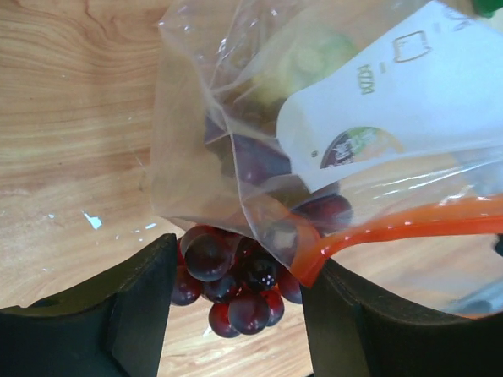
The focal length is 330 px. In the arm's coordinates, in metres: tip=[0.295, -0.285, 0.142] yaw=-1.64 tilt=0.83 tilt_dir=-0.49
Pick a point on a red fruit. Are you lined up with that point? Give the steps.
Red fruit: at (218, 316)
Spot straight below the gripper: (233, 245)
Error right in the picture ≈ -0.003 m
Error up in the picture ≈ -0.037 m
Picture right, in the arm's axes = (cos(yaw), sin(yaw)) = (cos(-1.64), sin(-1.64)) = (-0.069, -0.998)
Picture up, in the arm's axes = (-sin(yaw), cos(yaw)) = (0.998, -0.069)
Move = error right · picture right + error up · picture up = -0.003 · (-0.069, -0.998) + (-0.037) · (0.998, -0.069) = (-0.037, 0.006) m
Target = tip + move = (0.295, -0.285) + (-0.037, 0.006) = (0.258, -0.279) m
Length of the move = √((-0.037)² + 0.006²) = 0.037 m
Lined up (within 0.02 m)? 0.037 ≥ 0.02, so no
